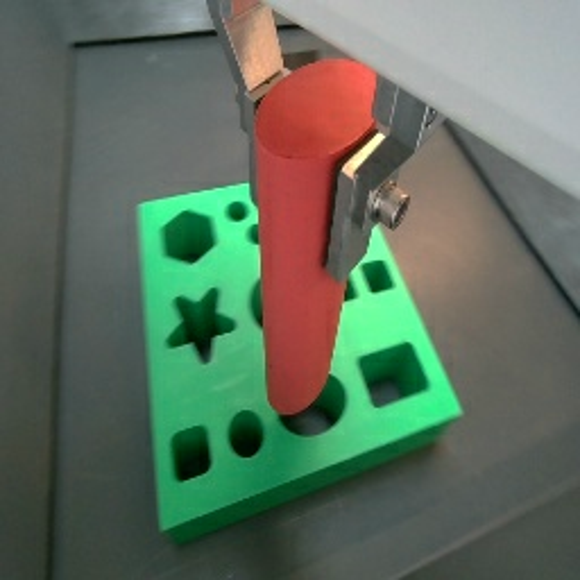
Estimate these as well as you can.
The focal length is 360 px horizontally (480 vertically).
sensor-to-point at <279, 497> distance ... 26.6 cm.
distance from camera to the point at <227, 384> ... 27.4 cm.
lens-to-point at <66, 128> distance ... 47.0 cm.
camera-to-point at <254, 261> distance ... 33.0 cm.
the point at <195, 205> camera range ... 35.7 cm.
